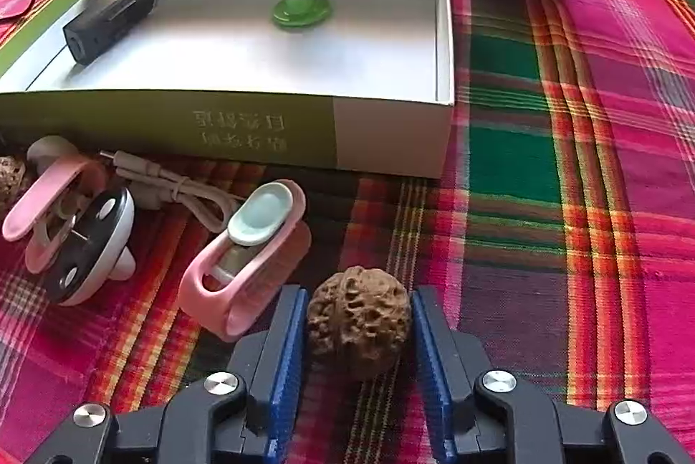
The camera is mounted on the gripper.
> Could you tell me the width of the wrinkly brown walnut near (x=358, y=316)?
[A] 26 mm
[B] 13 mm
A
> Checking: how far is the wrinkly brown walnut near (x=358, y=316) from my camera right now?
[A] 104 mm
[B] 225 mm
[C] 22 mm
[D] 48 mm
A
